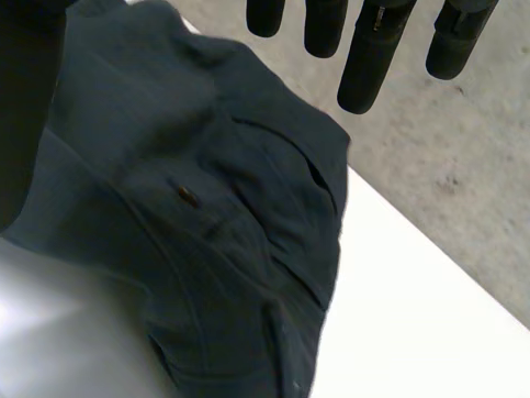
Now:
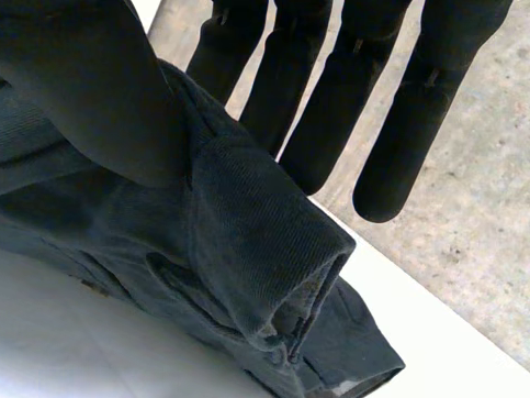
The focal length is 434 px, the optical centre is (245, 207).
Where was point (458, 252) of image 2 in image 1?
[455, 182]
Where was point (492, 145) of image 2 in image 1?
[512, 54]
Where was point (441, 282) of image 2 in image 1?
[432, 216]
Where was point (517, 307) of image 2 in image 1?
[516, 248]
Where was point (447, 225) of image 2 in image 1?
[446, 151]
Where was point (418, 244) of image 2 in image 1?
[410, 172]
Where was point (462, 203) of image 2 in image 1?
[467, 125]
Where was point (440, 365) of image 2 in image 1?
[425, 309]
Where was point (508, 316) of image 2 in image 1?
[504, 258]
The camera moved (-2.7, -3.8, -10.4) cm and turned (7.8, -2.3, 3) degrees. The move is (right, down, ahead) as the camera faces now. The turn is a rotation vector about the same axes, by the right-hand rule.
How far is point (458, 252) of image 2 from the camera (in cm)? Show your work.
In image 1: (455, 182)
Lens distortion: small
Without the rotation = (455, 182) rotated by (-7.8, 2.3, -3) degrees = (477, 230)
Parallax in y = 230 − 252 = -22 px
Pixels from centre = 230 − 207 = 23 px
Depth = (focal length × move down − pixels from centre × move ahead) / parallax = (434 × (-3.8) − 23 × (-10.4)) / (-22) = (-1649.2 − (-239.2)) / (-22) = -1410 / (-22) = 64.1 cm
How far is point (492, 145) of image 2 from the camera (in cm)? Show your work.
In image 1: (512, 54)
Lens distortion: small
Without the rotation = (512, 54) rotated by (-7.8, 2.3, -3) degrees = (518, 101)
Parallax in y = 101 − 145 = -44 px
Pixels from centre = 101 − 207 = -106 px
Depth = (focal length × move down − pixels from centre × move ahead) / parallax = (434 × (-3.8) − (-106) × (-10.4)) / (-44) = (-1649.2 − 1102.4) / (-44) = -2751.6 / (-44) = 62.5 cm
